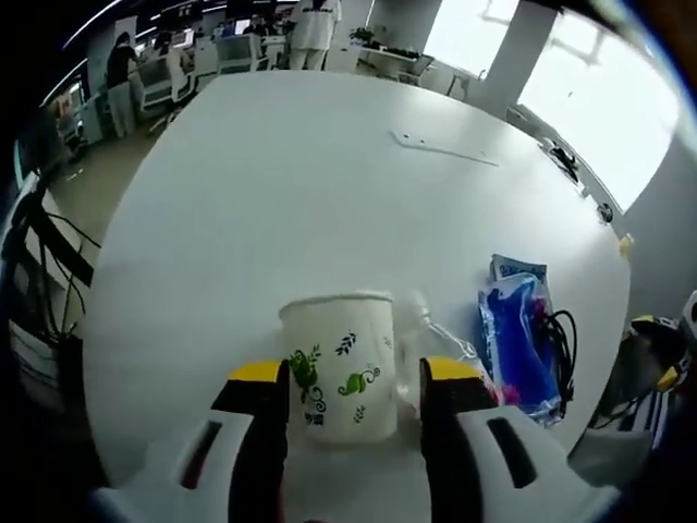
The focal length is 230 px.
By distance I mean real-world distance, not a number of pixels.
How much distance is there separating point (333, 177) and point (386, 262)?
12.9 centimetres

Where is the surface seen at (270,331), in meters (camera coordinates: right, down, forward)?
(-0.063, 0.054, 0.158)

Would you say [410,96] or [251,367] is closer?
[251,367]

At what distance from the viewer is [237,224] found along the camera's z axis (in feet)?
0.666

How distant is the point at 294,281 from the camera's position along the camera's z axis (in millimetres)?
185

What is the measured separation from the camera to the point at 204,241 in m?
0.185

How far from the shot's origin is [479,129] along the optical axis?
60.1 centimetres

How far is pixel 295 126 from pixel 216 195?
0.640 ft

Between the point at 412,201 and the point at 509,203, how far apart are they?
0.756 feet

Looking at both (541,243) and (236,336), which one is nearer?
(236,336)

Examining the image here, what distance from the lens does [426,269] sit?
8.67 inches

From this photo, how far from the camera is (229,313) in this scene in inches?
6.20

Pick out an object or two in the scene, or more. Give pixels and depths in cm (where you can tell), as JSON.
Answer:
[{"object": "clear plastic wrapper", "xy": [441, 332]}, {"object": "thin white strip", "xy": [447, 149], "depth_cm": 39.9}, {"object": "black cable", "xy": [561, 338]}, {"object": "blue bag", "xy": [518, 342], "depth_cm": 16.2}, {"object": "white cup", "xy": [338, 371], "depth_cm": 8.7}, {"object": "white table", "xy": [273, 186], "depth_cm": 24.0}]

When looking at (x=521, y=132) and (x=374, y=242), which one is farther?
(x=521, y=132)

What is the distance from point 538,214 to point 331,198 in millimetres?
443

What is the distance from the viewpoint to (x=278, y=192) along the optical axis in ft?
0.775

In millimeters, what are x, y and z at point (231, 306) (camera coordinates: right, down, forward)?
(-98, 37, 161)

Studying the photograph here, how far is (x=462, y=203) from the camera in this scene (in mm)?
301
